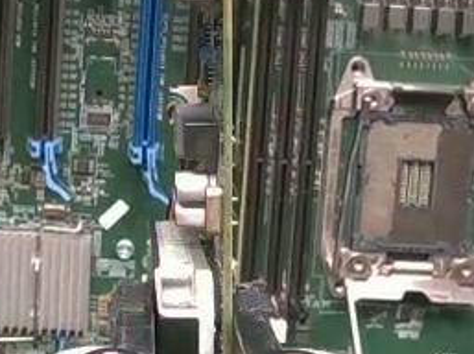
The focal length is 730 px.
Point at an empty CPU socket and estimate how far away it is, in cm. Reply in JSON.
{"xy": [419, 170], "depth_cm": 30.6}
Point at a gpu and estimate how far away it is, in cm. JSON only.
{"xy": [187, 281], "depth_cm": 13.9}
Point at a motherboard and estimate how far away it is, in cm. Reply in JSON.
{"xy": [93, 76], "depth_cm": 30.3}
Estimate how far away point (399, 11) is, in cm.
29.9
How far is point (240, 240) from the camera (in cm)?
30.3
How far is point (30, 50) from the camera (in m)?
0.301
